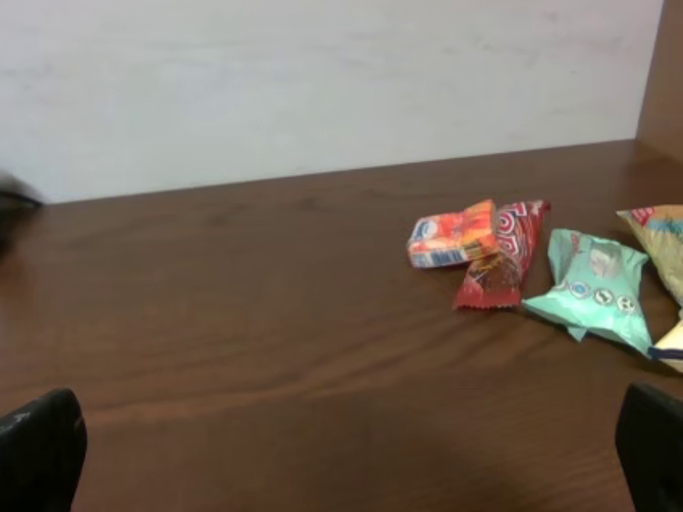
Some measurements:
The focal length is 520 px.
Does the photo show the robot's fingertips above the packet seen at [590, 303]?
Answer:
no
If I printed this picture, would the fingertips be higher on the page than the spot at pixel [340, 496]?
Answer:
yes
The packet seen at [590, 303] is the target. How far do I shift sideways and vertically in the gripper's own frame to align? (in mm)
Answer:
right: 167 mm / down: 111 mm
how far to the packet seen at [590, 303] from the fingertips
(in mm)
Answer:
311 mm
